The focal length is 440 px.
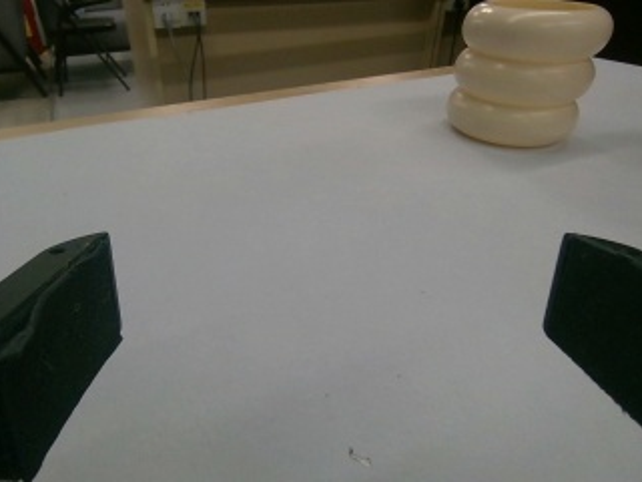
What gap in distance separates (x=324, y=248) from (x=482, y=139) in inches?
8.16

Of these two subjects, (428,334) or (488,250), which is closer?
(428,334)

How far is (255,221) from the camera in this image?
0.26m

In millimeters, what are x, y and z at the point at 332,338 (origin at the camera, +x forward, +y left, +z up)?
(185, -4, -41)

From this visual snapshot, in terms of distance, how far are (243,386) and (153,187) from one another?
0.591 feet

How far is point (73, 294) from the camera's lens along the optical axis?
71 millimetres

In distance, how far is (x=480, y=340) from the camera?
0.618ft

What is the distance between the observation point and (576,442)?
15.2cm

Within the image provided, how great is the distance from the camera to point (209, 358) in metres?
0.17

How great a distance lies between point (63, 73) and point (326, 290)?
3738 mm

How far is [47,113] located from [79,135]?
2.71 meters

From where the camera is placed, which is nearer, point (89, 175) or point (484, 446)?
point (484, 446)

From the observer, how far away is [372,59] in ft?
5.90

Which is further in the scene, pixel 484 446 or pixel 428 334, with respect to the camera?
pixel 428 334

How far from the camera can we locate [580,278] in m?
0.09

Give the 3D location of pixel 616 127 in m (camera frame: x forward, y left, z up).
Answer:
(0.419, -0.269, 0.104)

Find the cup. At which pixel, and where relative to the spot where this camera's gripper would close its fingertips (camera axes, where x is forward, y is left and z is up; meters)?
(530,71), offset (0.220, -0.153, 0.127)

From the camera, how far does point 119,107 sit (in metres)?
2.60
